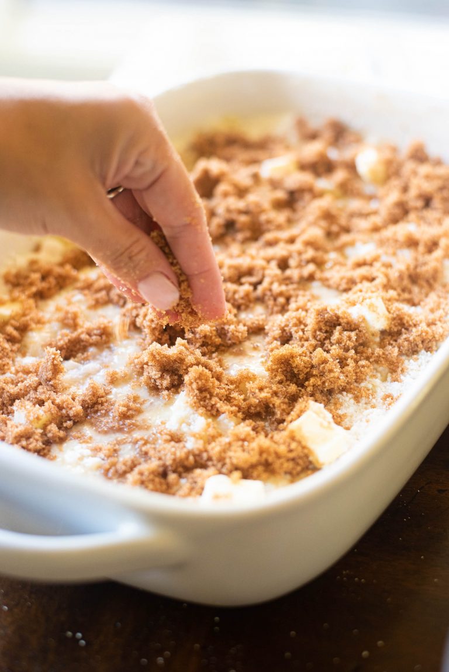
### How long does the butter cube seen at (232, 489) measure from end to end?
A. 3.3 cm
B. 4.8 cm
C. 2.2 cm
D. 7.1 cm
C. 2.2 cm

